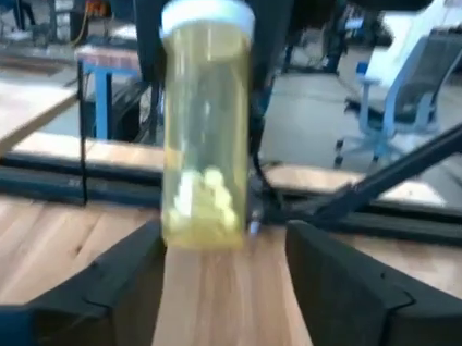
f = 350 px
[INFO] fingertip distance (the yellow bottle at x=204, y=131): 3.6 cm
